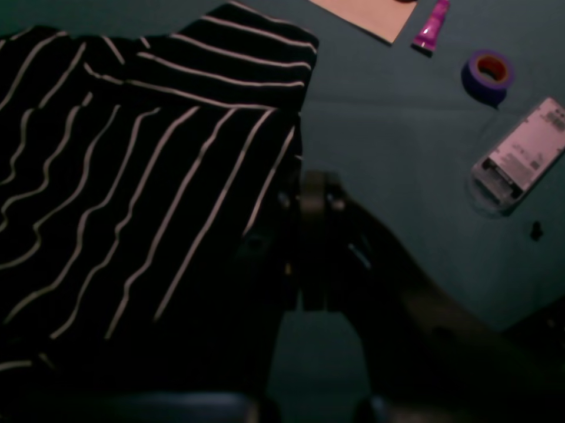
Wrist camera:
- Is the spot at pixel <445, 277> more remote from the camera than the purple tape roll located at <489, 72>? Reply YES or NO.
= NO
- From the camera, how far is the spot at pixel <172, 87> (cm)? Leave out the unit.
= 27.8
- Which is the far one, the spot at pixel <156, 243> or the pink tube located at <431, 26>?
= pink tube located at <431, 26>
